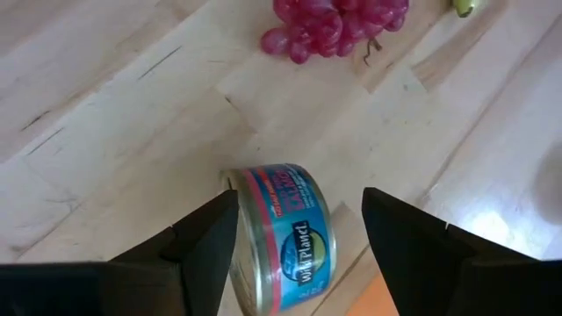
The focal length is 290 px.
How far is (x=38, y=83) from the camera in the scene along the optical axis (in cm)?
16.9

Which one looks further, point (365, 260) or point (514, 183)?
point (514, 183)

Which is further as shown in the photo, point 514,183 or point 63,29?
point 514,183

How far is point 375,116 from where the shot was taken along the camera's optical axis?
0.240 meters

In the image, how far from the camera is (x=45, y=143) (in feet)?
0.556

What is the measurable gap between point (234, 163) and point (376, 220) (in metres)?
0.125

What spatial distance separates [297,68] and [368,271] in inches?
6.91

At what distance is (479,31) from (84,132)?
350 millimetres

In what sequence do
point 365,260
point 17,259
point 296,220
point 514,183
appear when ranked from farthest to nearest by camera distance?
point 514,183, point 365,260, point 17,259, point 296,220

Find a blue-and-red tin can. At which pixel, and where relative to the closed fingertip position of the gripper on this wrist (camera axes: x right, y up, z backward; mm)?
(285, 236), offset (-8, -19, -21)

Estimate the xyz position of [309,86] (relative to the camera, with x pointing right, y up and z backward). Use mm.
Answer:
(23, 53, -222)

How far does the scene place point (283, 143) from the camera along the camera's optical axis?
0.215 meters

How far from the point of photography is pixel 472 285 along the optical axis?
0.057 m

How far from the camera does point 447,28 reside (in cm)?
26.5

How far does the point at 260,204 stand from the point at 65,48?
0.156m

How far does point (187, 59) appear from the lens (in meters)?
0.195

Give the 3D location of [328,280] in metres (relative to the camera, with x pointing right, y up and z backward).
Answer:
(0.025, -0.063, -0.144)

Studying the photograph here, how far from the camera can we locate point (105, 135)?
0.179 meters
